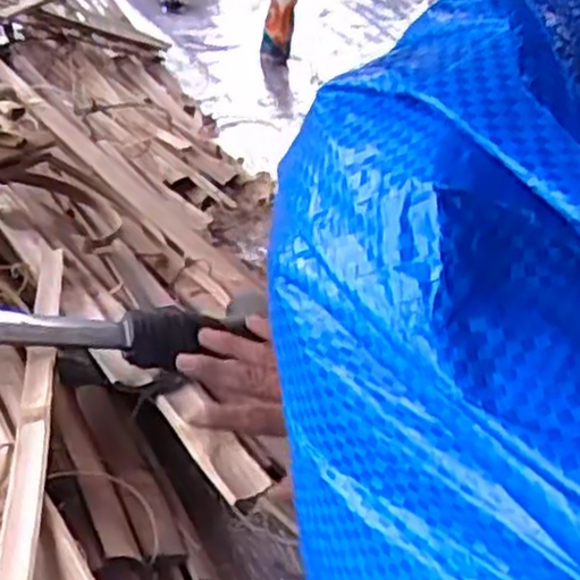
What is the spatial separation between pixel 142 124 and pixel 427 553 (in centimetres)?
92.7

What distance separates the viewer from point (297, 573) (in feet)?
1.902

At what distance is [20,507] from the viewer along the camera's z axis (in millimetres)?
445

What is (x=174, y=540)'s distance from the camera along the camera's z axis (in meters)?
0.519

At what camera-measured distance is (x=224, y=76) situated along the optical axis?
4.132 feet

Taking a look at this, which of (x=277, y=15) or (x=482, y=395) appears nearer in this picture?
(x=482, y=395)

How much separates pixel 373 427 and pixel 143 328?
0.390 m

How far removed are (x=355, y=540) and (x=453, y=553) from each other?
30mm

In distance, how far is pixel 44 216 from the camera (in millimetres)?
748

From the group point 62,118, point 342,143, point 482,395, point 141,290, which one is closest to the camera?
point 482,395

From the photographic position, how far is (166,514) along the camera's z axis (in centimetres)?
53.2

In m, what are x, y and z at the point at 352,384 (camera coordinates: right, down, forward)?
(0.015, 0.022, 0.203)

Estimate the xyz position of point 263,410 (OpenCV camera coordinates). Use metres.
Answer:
(-0.017, 0.076, 0.533)

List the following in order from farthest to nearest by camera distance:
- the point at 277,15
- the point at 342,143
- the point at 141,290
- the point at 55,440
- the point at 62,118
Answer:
the point at 277,15, the point at 62,118, the point at 141,290, the point at 55,440, the point at 342,143

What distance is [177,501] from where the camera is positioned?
0.563 m

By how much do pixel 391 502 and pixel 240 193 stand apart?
78.5cm

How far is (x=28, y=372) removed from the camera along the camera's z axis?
54.0 centimetres

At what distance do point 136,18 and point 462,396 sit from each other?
1.359 m

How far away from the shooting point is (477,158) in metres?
0.183

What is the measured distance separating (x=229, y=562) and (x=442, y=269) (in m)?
0.463

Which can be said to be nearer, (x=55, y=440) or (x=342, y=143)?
(x=342, y=143)

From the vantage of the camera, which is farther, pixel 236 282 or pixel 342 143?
pixel 236 282

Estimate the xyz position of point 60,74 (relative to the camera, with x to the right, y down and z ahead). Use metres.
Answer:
(-0.321, -0.303, 1.163)
